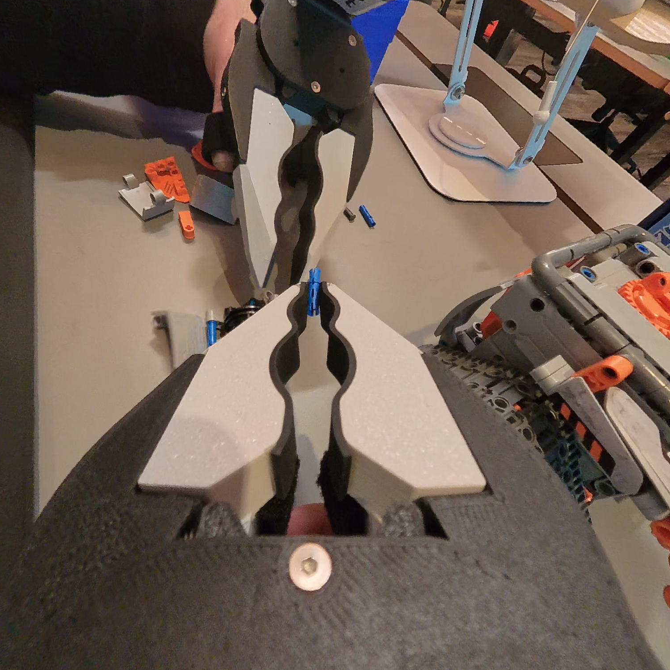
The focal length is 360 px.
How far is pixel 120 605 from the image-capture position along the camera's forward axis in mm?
45

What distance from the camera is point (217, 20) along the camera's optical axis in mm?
222

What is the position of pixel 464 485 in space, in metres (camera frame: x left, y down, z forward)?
(-0.023, 0.027, 0.067)

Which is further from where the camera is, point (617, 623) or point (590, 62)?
point (590, 62)

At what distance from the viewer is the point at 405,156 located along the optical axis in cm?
38.4

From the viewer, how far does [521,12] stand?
1.68m

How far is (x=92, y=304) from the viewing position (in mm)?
205

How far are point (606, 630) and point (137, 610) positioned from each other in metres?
0.06

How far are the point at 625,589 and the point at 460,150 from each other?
0.40m

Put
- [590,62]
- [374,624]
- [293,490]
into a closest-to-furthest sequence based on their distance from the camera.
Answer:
1. [374,624]
2. [293,490]
3. [590,62]

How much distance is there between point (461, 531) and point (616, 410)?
0.320 feet

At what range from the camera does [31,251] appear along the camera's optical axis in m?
0.20

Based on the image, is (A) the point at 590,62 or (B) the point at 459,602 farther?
(A) the point at 590,62

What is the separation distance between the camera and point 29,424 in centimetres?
15.9

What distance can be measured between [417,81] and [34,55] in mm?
453

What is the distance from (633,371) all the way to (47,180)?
35.3 cm

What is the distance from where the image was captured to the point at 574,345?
0.14 metres

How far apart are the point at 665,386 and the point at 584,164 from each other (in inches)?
19.14

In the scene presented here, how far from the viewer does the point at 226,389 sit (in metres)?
0.08

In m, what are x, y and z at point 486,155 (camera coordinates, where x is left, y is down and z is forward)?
(-0.171, -0.208, 0.413)

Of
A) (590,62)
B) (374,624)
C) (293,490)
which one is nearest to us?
(374,624)

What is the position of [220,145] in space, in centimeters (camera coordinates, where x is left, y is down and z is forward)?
(6.8, -11.1, 19.9)
